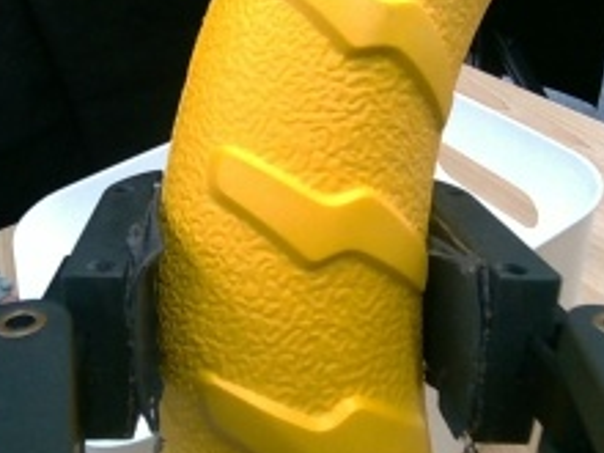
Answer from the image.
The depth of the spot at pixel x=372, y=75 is 7.7 centimetres.
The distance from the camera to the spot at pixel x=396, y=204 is 8.0 centimetres.
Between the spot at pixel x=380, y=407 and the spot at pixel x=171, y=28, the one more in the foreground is the spot at pixel x=380, y=407.
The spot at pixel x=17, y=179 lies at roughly 130.4 centimetres from the camera.
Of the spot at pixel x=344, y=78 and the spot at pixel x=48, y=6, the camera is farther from the spot at pixel x=48, y=6.
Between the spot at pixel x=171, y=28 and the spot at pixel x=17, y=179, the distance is 50.0 centimetres.
